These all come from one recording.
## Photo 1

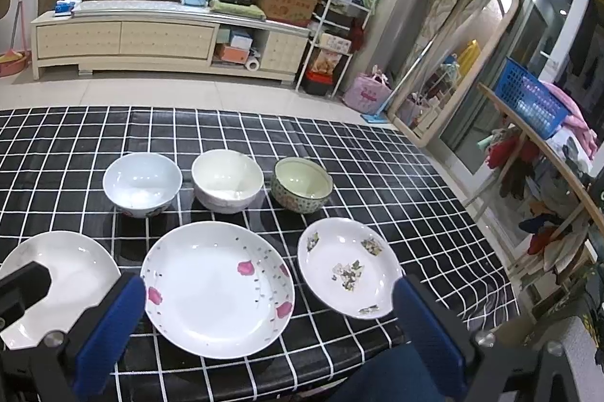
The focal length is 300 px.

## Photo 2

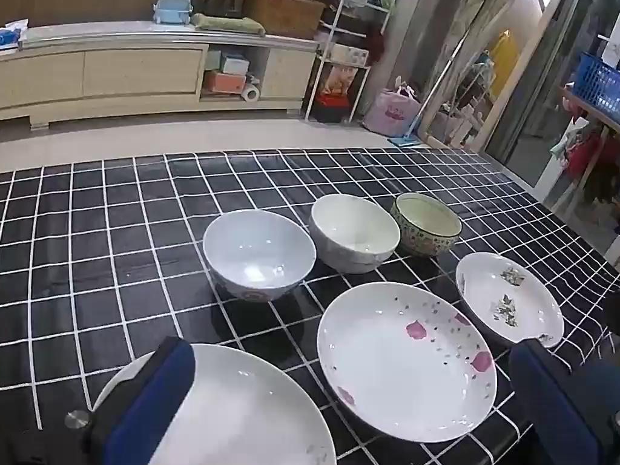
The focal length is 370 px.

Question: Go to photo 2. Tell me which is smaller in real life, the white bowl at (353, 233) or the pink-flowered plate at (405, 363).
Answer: the white bowl

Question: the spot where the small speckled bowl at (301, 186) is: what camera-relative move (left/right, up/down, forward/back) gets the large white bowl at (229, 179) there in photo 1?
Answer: right: 11.6 centimeters / down: 1.1 centimeters / forward: 1.3 centimeters

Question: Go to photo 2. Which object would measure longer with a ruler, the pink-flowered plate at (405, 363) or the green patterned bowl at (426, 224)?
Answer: the pink-flowered plate

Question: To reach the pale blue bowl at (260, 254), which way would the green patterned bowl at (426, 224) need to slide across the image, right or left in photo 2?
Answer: left

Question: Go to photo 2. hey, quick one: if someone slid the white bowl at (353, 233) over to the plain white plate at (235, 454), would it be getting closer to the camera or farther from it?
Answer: closer

